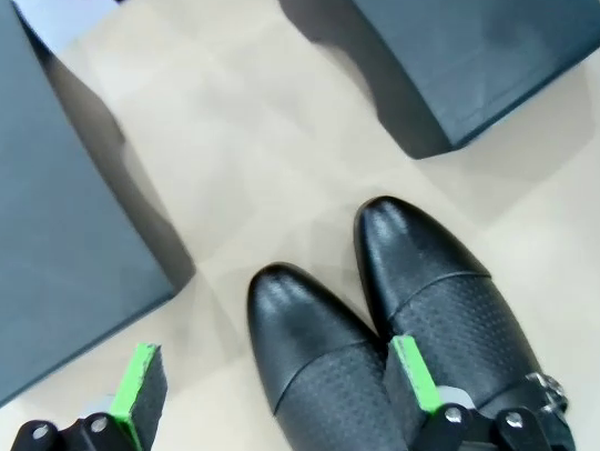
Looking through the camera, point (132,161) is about 0.291 metres away.
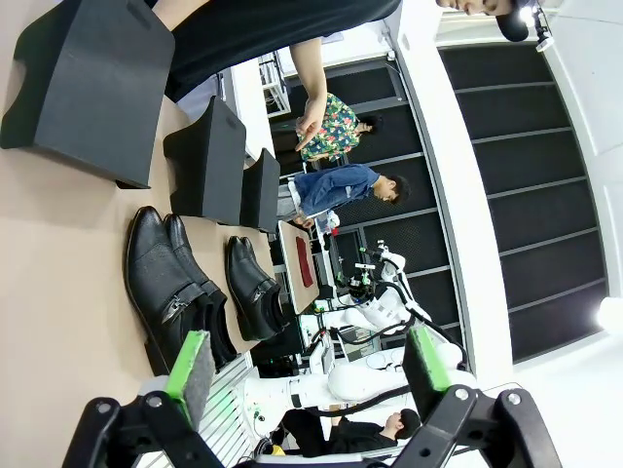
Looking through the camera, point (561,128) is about 4.582 metres away.
